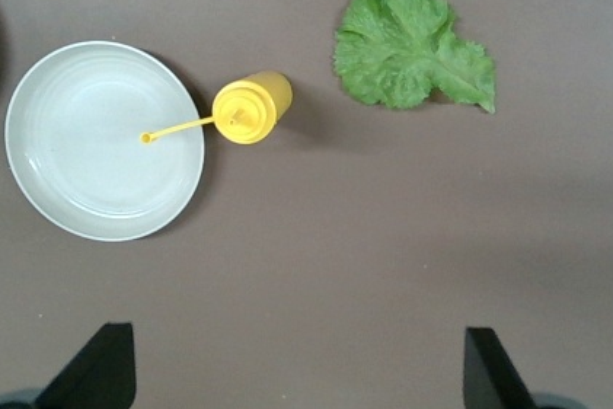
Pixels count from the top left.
To grab the green lettuce leaf at pixel (401, 51), do I steer left or right?
A. left
B. right
B

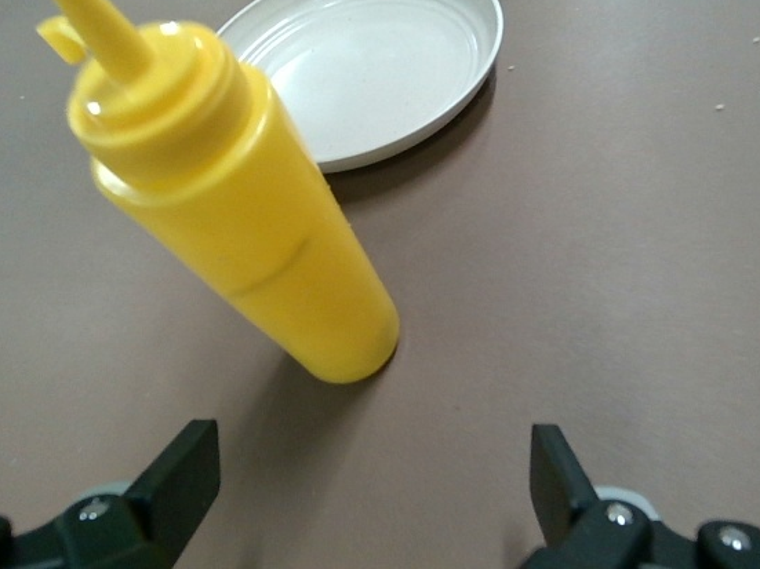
To grab the yellow plastic bottle at pixel (188, 134), do I steer left or right?
A. left
B. right
A

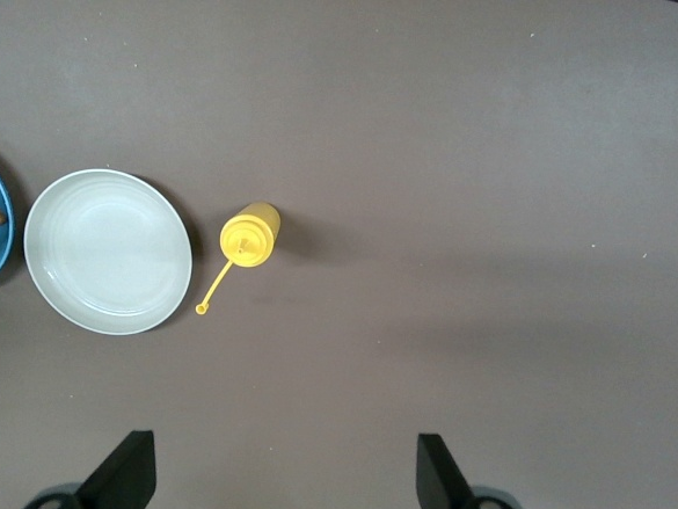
To grab the yellow plastic bottle at pixel (250, 232), do I steer left or right?
A. right
B. left
B

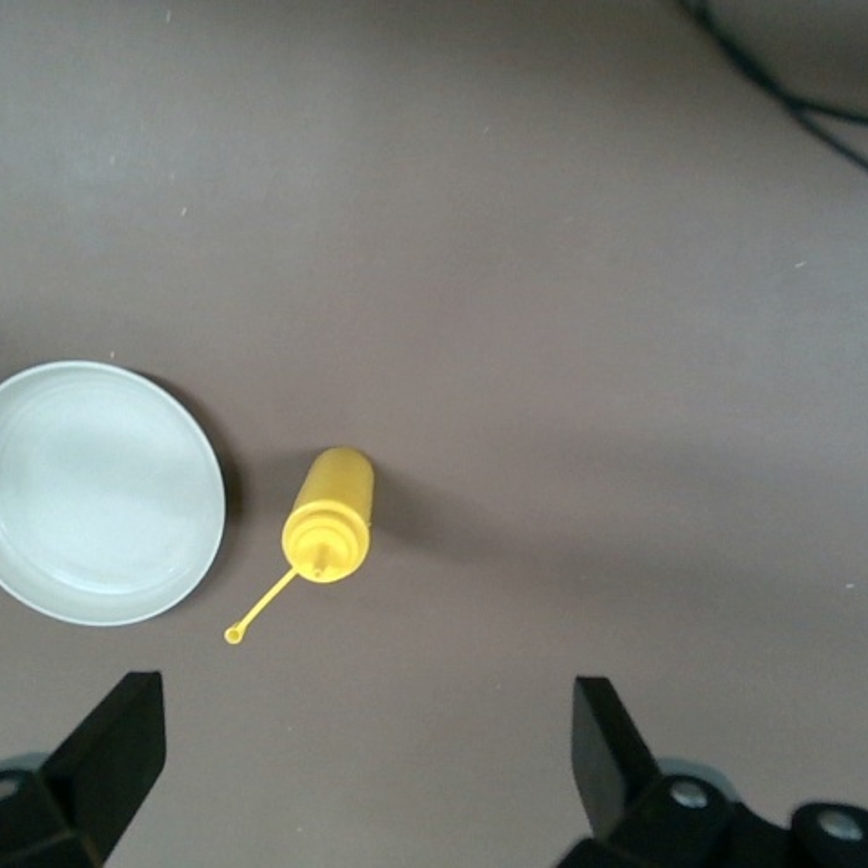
To grab the yellow plastic bottle at pixel (330, 523), do I steer left or right?
A. left
B. right
A

